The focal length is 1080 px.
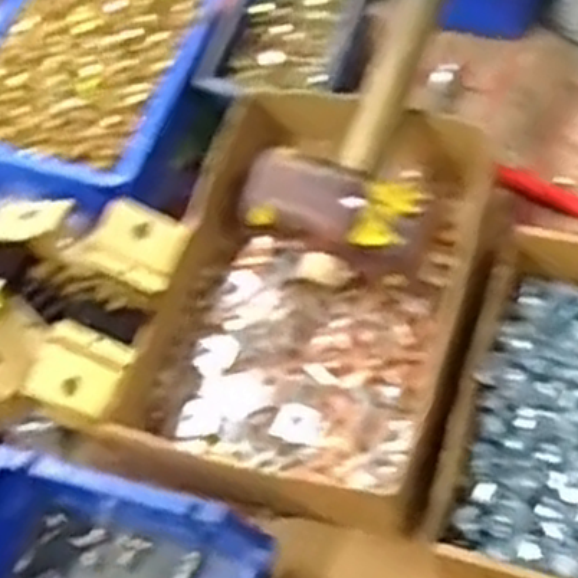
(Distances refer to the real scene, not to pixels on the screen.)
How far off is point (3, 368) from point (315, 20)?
1.180ft

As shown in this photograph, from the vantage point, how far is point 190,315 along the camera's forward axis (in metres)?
0.717

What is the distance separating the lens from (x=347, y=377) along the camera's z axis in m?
0.665

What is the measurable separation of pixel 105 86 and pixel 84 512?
0.289 meters

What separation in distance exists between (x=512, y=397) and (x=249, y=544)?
0.177m

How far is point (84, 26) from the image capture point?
777mm

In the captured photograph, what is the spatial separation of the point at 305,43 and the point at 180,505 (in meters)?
0.395

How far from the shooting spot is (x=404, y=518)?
0.619 meters

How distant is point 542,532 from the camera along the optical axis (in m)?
0.601

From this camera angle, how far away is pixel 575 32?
793 mm

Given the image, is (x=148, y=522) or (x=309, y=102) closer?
(x=148, y=522)

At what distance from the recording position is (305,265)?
69.7 centimetres

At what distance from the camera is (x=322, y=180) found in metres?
0.658

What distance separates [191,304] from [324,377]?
0.358 feet

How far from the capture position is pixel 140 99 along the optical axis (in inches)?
29.54

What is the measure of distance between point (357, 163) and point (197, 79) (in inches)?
5.96

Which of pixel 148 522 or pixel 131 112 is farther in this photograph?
pixel 131 112

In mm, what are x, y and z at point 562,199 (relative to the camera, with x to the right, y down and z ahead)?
(188, -62, 728)

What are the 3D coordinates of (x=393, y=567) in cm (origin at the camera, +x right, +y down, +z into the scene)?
(6.0, 15.9, 61.9)

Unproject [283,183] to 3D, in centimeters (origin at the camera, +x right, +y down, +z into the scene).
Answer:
(-0.3, -6.5, 66.3)

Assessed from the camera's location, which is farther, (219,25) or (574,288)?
(219,25)
